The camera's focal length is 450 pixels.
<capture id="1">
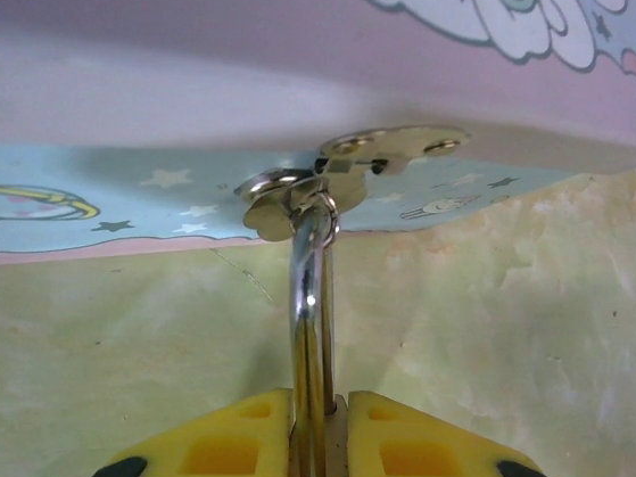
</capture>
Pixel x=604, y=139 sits 69 mm from the camera.
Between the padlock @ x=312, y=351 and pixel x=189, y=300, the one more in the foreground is the padlock @ x=312, y=351.
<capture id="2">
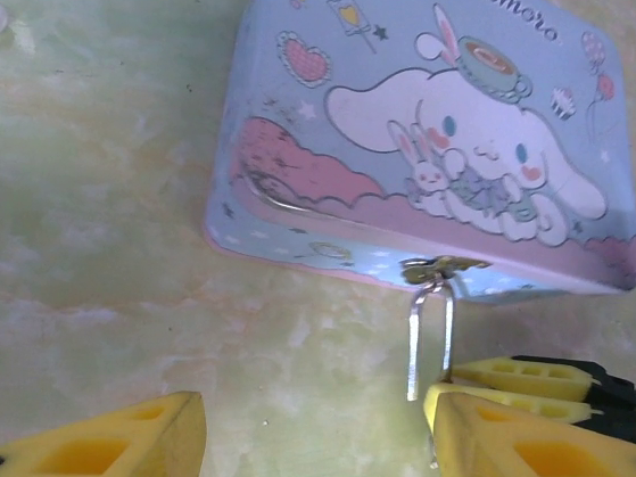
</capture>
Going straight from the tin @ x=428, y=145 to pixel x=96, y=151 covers 130 mm.
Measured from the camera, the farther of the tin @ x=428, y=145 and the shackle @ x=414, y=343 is the shackle.
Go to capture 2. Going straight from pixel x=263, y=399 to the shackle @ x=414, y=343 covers 80 mm.
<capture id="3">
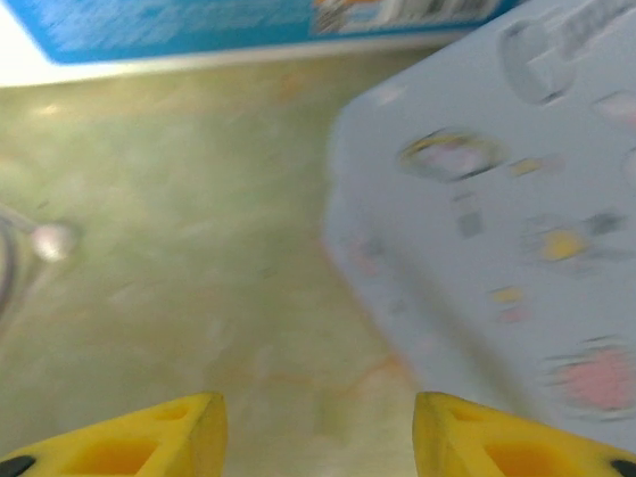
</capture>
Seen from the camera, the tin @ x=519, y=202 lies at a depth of 100 mm.
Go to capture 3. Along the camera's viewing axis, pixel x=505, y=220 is 98 mm out.
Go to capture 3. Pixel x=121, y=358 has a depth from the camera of 153 mm.
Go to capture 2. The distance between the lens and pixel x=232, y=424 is 175 mm.
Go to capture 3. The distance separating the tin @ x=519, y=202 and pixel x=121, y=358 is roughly 134 mm.
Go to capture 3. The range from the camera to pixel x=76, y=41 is 157 mm.
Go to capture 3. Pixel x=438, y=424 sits 78 mm from the camera.
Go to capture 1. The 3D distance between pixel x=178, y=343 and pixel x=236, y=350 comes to 14 mm.
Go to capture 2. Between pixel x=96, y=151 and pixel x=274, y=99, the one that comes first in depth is pixel x=274, y=99.
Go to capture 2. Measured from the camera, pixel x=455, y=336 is 230 mm away.
